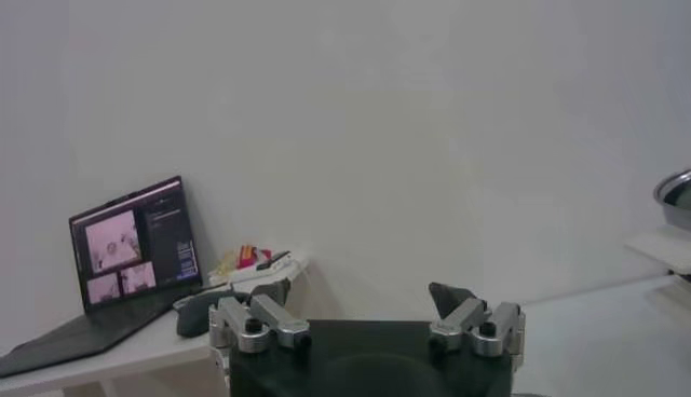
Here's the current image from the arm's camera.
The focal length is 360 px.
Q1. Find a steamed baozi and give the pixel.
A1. Steamed baozi not found

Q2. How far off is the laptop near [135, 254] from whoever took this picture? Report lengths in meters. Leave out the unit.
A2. 0.840

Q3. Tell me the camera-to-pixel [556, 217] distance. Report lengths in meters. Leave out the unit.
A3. 0.631

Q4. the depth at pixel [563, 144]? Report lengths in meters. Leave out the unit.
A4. 0.610

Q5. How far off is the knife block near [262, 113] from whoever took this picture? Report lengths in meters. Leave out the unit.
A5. Knife block not visible

